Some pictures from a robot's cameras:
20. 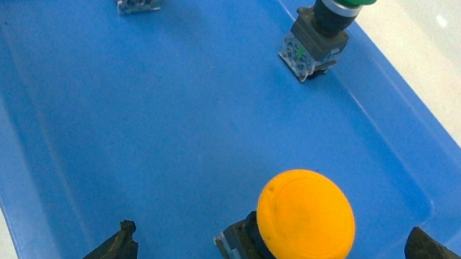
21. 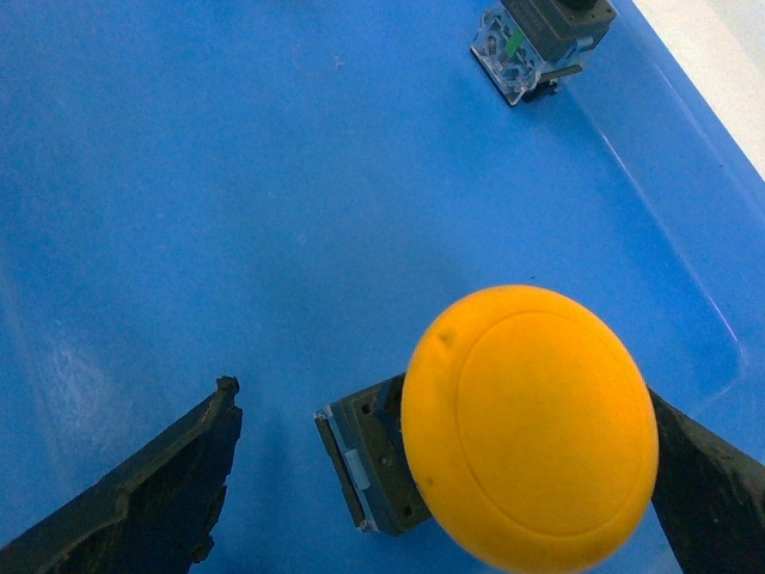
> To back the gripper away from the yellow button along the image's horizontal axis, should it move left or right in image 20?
left
